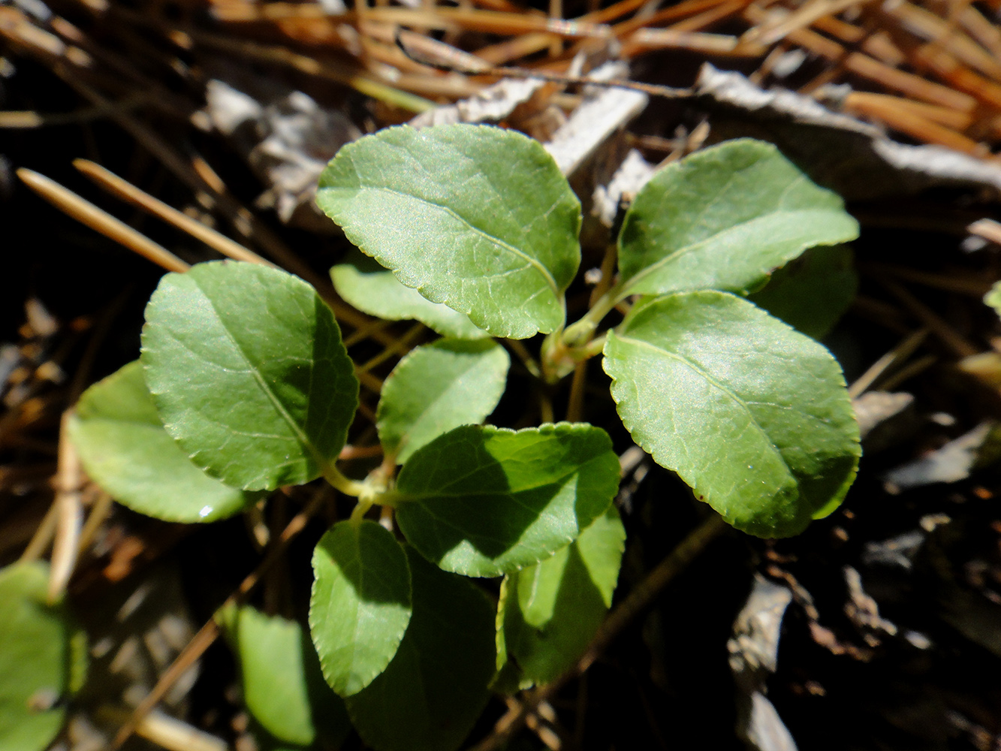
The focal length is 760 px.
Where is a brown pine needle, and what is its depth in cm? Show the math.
Pixel: (167, 213)
Opposite edges: (73, 161), (275, 267)
Apparent span = sqrt((275 - 73)**2 + (267 - 161)**2) = 228 px
Actual span ~ 2.7 cm
Depth = focal length * actual span / apparent span = 760 * 2.7 / 228 = 9.0 cm
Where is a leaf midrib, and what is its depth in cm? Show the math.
Pixel: (705, 242)
Opposite edges: (622, 287), (825, 209)
Apparent span = sqrt((825 - 622)**2 + (287 - 209)**2) = 217 px
Actual span ~ 2.2 cm
Depth = focal length * actual span / apparent span = 760 * 2.2 / 217 = 7.7 cm
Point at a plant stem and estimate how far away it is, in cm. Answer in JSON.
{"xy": [577, 393], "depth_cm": 8.5}
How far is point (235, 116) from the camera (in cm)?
9.4
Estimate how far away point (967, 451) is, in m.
0.082
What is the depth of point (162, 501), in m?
0.078
